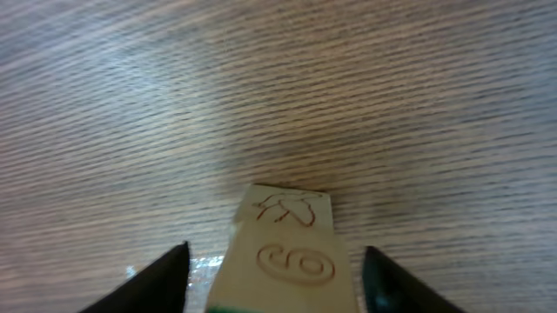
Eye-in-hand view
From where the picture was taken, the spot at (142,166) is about 4 in away.
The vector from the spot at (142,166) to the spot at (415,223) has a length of 4 in.
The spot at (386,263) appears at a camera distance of 3 in.
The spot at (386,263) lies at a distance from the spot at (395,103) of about 2 in.
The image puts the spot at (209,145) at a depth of 4 in.
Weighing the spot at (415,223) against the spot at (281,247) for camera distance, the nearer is the spot at (281,247).
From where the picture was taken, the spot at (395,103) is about 4 in away.
